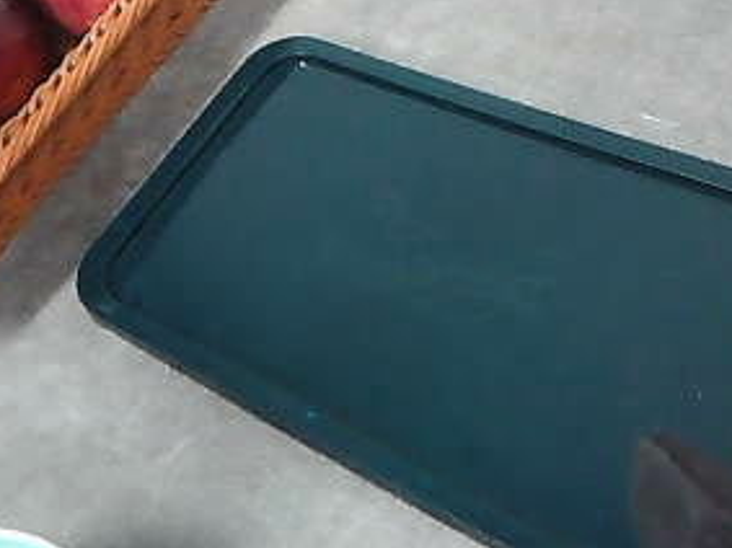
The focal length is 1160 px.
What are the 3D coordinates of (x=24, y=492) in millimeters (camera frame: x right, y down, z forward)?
(-128, 83, 432)

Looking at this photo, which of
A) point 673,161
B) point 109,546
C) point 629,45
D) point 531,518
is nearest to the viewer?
point 531,518

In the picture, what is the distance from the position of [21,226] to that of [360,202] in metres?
0.15

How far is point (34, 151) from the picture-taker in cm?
47.8

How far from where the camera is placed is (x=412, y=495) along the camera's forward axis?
39.8 centimetres

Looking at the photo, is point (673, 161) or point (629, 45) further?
point (629, 45)

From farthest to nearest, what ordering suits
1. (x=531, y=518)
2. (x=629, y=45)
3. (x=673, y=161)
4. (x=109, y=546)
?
(x=629, y=45)
(x=673, y=161)
(x=109, y=546)
(x=531, y=518)

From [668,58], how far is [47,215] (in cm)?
27.0

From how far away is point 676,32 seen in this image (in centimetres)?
49.4

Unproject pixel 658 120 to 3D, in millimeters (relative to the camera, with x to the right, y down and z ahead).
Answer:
(112, -60, 470)

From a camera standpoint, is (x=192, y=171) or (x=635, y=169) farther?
(x=192, y=171)

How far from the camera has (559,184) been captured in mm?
458

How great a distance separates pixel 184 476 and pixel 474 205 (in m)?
0.15

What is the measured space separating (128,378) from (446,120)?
0.550 ft

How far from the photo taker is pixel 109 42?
1.547ft

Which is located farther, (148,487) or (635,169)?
(635,169)

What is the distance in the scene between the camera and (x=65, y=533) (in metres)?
0.42

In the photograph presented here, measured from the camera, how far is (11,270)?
0.49m

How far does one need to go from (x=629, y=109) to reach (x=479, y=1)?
9.3 cm

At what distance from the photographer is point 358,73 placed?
0.51 meters

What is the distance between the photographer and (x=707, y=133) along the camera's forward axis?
0.46 metres

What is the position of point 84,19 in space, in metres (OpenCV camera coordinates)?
(-0.126, -0.115, 0.509)

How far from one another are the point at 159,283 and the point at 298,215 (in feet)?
0.21
